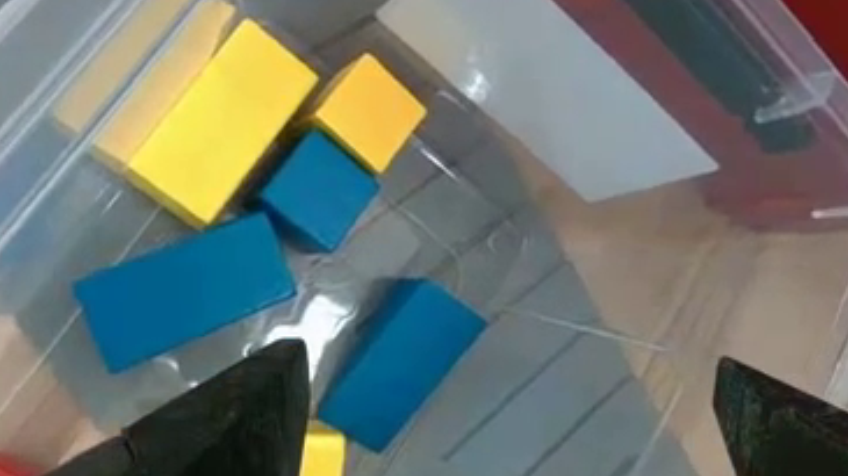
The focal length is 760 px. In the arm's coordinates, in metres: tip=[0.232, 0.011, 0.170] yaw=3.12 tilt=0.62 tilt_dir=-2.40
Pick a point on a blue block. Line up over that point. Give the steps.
Blue block: at (210, 279)
Going straight down, the gripper lands at: (232, 323)
Gap right in the image ≈ -0.013 m
Gap up in the image ≈ 0.016 m
Image right, in the arm's axes = (cos(yaw), sin(yaw)) = (cos(3.12), sin(3.12)) = (-1.000, 0.022)
Image up, in the arm's axes = (-sin(yaw), cos(yaw)) = (-0.022, -1.000)
Move = gap right × image right + gap up × image up = -0.013 × (-1.000, 0.022) + 0.016 × (-0.022, -1.000) = (0.013, -0.016) m
Goal = tip + move = (0.232, 0.011) + (0.013, -0.016) = (0.245, -0.005) m
Distance to move = √(0.013² + (-0.016)²) = 0.021 m
Lined up already (within 0.02 m)? 0.021 ≥ 0.02, so no
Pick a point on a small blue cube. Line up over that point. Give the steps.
Small blue cube: at (319, 191)
Going straight down, the gripper lands at: (232, 323)
Gap right in the image ≈ 0.022 m
Gap up in the image ≈ 0.046 m
Image right, in the arm's axes = (cos(yaw), sin(yaw)) = (cos(3.12), sin(3.12)) = (-1.000, 0.022)
Image up, in the arm's axes = (-sin(yaw), cos(yaw)) = (-0.022, -1.000)
Move = gap right × image right + gap up × image up = 0.022 × (-1.000, 0.022) + 0.046 × (-0.022, -1.000) = (-0.023, -0.046) m
Goal = tip + move = (0.232, 0.011) + (-0.023, -0.046) = (0.209, -0.035) m
Distance to move = √((-0.023)² + (-0.046)²) = 0.051 m
Lined up already (within 0.02 m)? 0.051 ≥ 0.02, so no
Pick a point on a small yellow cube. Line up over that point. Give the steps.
Small yellow cube: at (370, 110)
Going straight down, the gripper lands at: (232, 323)
Gap right in the image ≈ 0.040 m
Gap up in the image ≈ 0.077 m
Image right, in the arm's axes = (cos(yaw), sin(yaw)) = (cos(3.12), sin(3.12)) = (-1.000, 0.022)
Image up, in the arm's axes = (-sin(yaw), cos(yaw)) = (-0.022, -1.000)
Move = gap right × image right + gap up × image up = 0.040 × (-1.000, 0.022) + 0.077 × (-0.022, -1.000) = (-0.042, -0.076) m
Goal = tip + move = (0.232, 0.011) + (-0.042, -0.076) = (0.190, -0.065) m
Distance to move = √((-0.042)² + (-0.076)²) = 0.087 m
Lined up already (within 0.02 m)? 0.087 ≥ 0.02, so no
